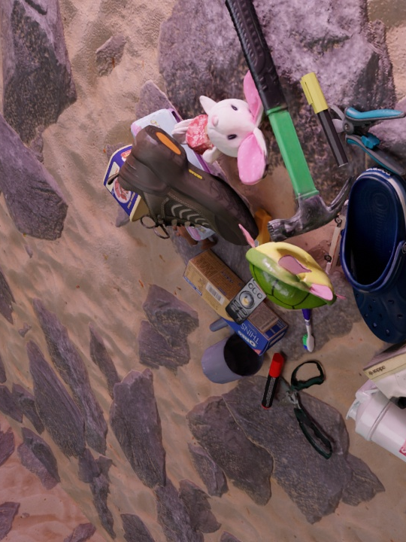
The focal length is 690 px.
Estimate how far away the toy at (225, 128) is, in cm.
99.1
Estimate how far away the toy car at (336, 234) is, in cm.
97.6
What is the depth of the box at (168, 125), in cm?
111.9
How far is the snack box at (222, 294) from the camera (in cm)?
121.6
